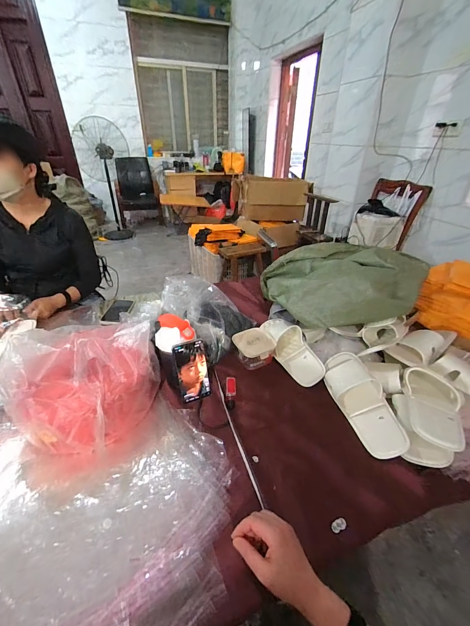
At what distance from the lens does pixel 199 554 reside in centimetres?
42.8

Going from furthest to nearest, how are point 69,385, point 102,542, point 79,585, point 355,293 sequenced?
point 355,293 > point 69,385 > point 102,542 > point 79,585

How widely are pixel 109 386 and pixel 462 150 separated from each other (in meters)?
2.608

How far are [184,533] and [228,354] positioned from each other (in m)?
0.450

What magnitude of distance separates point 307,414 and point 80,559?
0.511 m

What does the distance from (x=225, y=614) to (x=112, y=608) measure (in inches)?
6.49

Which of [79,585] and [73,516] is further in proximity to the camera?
[73,516]

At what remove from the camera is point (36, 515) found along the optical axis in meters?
0.449

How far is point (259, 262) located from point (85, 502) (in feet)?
7.876

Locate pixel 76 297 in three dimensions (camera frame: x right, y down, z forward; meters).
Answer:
(-0.681, -0.066, 1.178)

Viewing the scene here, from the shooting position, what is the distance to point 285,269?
957mm

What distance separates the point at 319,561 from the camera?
0.456 metres

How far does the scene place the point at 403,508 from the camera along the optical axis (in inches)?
20.45

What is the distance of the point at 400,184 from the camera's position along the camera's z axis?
2.379 metres

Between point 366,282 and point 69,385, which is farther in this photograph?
point 366,282

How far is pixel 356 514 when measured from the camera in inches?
19.44

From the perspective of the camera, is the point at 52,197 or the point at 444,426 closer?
the point at 444,426

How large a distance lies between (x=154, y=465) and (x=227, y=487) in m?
0.146

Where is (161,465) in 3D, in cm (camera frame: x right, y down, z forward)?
(-14.0, 29.2, 52.6)

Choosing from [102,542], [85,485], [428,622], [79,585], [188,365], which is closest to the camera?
[79,585]

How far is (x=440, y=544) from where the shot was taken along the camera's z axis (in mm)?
1070

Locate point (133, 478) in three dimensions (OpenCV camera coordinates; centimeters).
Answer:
(-18.4, 30.1, 49.9)

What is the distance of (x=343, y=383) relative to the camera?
67.5 centimetres
